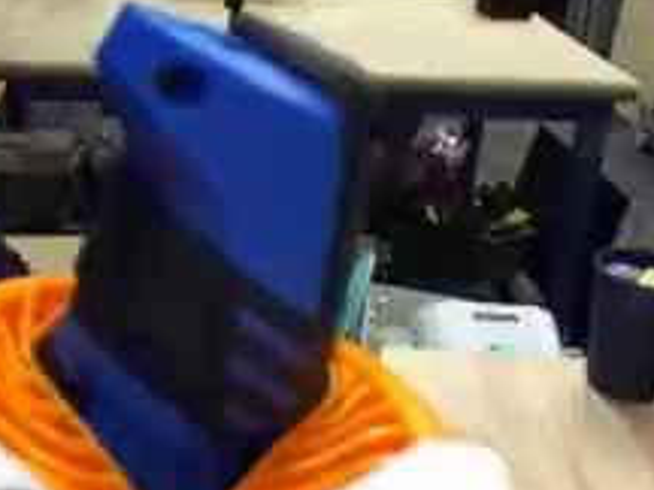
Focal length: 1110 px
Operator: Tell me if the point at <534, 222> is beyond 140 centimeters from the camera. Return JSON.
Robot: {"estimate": true}
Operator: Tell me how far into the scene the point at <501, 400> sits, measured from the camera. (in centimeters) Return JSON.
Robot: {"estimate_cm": 88.3}
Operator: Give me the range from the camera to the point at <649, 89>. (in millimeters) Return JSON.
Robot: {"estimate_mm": 4491}
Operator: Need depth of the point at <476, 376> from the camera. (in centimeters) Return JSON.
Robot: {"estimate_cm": 91.4}
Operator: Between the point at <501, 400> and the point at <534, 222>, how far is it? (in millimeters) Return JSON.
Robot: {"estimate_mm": 1885}
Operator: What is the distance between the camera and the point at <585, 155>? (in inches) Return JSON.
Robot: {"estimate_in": 95.1}
